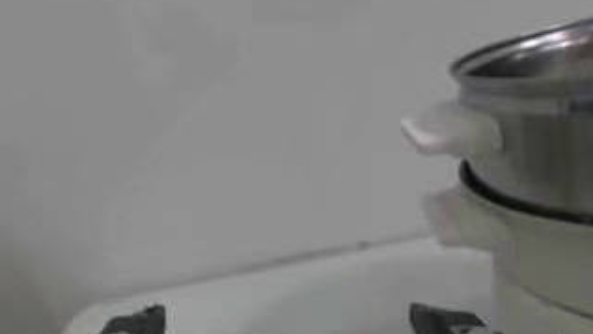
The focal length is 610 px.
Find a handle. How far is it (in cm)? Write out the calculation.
Location: (457, 131)
Edges: (403, 129), (498, 129)
Size in the image = 498 - 403 = 95 px
True size ≈ 5.8 cm
Depth = focal length · true size / size in the image = 610 · 5.8 / 95 = 37.2 cm
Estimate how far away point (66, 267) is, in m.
0.740
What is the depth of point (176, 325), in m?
0.626
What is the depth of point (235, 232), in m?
0.719
